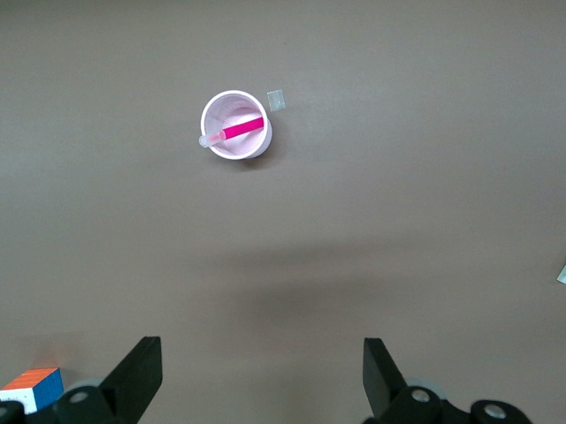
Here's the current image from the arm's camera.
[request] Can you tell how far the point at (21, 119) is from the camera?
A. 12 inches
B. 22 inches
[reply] B
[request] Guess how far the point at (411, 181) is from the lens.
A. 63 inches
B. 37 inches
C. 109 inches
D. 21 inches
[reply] D
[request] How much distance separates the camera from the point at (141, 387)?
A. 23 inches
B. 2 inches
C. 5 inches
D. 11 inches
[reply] C
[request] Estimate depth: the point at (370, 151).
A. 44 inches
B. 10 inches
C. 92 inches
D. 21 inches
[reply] D
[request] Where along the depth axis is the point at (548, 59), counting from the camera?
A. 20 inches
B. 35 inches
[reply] A
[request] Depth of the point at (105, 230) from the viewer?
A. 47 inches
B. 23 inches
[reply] B
